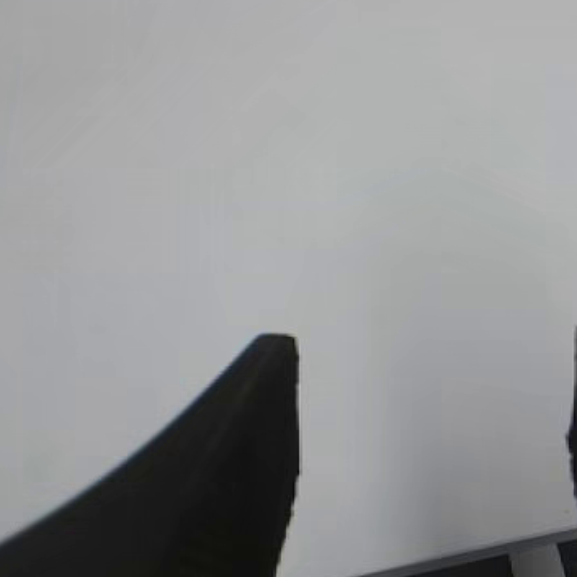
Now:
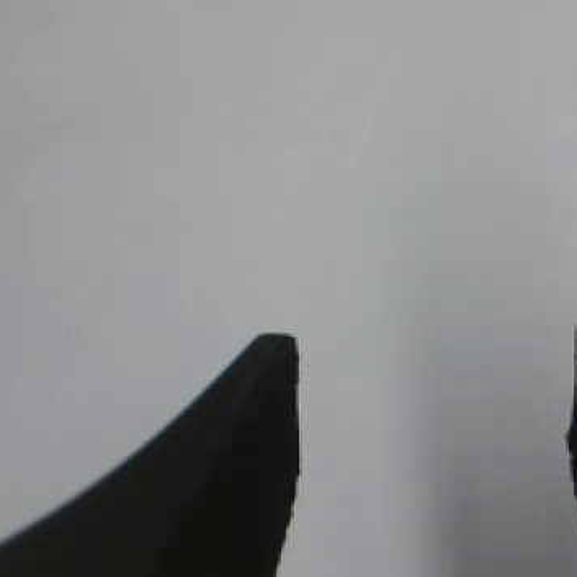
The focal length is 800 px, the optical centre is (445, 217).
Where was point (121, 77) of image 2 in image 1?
[83, 32]
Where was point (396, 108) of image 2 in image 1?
[346, 49]
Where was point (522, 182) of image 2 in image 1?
[465, 107]
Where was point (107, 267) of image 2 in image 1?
[70, 194]
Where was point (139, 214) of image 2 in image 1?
[101, 148]
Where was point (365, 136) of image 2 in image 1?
[317, 74]
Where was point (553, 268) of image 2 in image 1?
[495, 179]
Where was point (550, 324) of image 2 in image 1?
[492, 225]
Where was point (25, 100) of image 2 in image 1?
out of view
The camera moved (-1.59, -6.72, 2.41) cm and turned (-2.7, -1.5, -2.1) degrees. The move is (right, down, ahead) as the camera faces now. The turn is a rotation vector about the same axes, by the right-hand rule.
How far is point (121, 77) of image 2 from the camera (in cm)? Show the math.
Match in image 1: (83, 32)
Lens distortion: small
Without the rotation = (83, 32) rotated by (2.7, 1.5, 2.1) degrees = (111, -19)
Parallax in y = -19 - 77 = -96 px
Pixels from centre = -19 - 217 = -236 px
Depth = (focal length * move down - pixels from centre * move ahead) / parallax = (800 * (-6.72) - (-236) * 2.41) / (-96) = (-5376 - (-568.76)) / (-96) = -4807.24 / (-96) = 50.1 cm
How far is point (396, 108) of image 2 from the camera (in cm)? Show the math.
Match in image 1: (346, 49)
Lens distortion: small
Without the rotation = (346, 49) rotated by (2.7, 1.5, 2.1) degrees = (373, 7)
Parallax in y = 7 - 108 = -101 px
Pixels from centre = 7 - 217 = -210 px
Depth = (focal length * move down - pixels from centre * move ahead) / parallax = (800 * (-6.72) - (-210) * 2.41) / (-101) = (-5376 - (-506.1)) / (-101) = -4869.9 / (-101) = 48.2 cm
